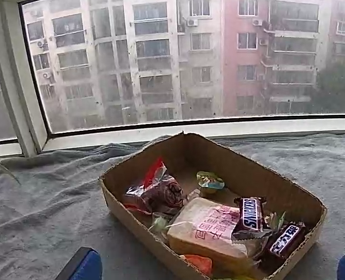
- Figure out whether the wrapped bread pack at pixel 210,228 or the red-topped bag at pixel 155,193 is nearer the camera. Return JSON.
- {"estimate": "wrapped bread pack"}
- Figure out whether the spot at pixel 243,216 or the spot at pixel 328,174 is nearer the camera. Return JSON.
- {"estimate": "spot at pixel 243,216"}
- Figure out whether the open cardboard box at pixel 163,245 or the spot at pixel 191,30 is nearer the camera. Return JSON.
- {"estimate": "open cardboard box at pixel 163,245"}
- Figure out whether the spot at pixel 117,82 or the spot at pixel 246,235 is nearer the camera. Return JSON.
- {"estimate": "spot at pixel 246,235"}
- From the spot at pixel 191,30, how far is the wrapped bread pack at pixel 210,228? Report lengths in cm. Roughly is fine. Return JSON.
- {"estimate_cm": 34}
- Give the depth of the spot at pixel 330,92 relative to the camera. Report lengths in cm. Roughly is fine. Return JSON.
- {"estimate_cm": 54}
